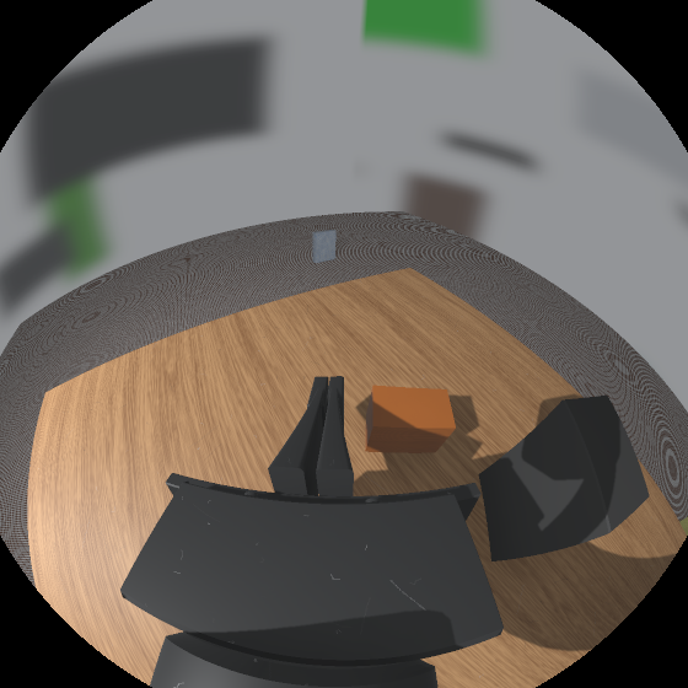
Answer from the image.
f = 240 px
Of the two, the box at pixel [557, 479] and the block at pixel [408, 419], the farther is the block.
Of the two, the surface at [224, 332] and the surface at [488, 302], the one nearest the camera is the surface at [224, 332].
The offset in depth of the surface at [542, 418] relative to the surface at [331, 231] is -2219 millimeters.
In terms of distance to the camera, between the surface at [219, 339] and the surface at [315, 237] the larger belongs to the surface at [315, 237].
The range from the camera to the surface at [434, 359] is 215 millimeters.
